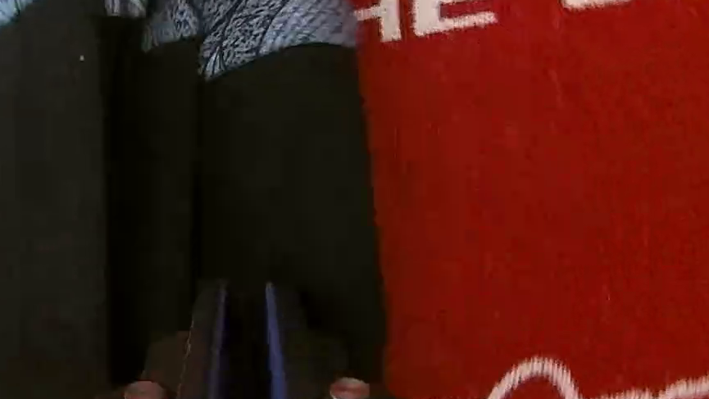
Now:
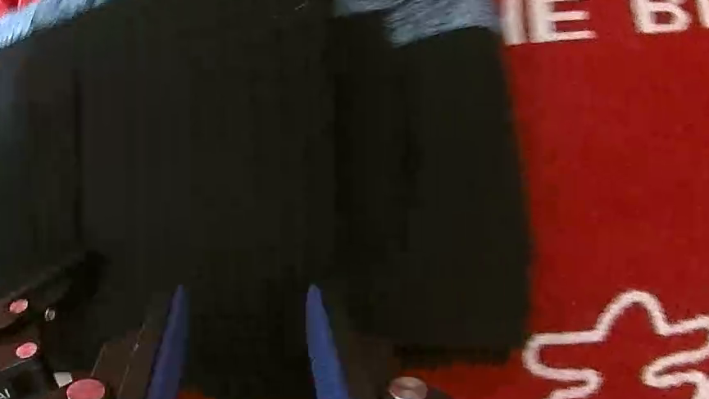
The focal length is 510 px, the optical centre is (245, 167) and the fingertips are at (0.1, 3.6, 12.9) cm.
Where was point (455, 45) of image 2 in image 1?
[267, 73]
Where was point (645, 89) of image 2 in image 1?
[571, 85]
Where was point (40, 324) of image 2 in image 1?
out of view
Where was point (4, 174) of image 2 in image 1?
out of view
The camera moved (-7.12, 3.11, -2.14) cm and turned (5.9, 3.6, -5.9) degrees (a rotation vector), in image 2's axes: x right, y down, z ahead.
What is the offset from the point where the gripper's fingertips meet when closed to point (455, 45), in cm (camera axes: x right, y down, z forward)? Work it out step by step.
Same point in image 1: (267, 73)
Lens distortion: too large to triangulate
Depth ~ 16.2 cm
Right of the camera ~ 7.3 cm
Down from the camera ~ -4.2 cm
Offset = (right, down, depth) - fingertips = (7.3, -4.2, 16.2) - (0.1, 3.6, 12.9) = (7.2, -7.8, 3.3) cm
If I closed now, would that point be between the fingertips? no
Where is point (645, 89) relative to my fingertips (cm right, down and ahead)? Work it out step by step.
Same point in image 1: (571, 85)
Lens distortion: too large to triangulate
Depth ~ 15.4 cm
Right of the camera ~ 15.9 cm
Down from the camera ~ -3.1 cm
Offset = (right, down, depth) - fingertips = (15.9, -3.1, 15.4) - (0.1, 3.6, 12.9) = (15.8, -6.7, 2.5) cm
If I closed now, would that point be between the fingertips? no
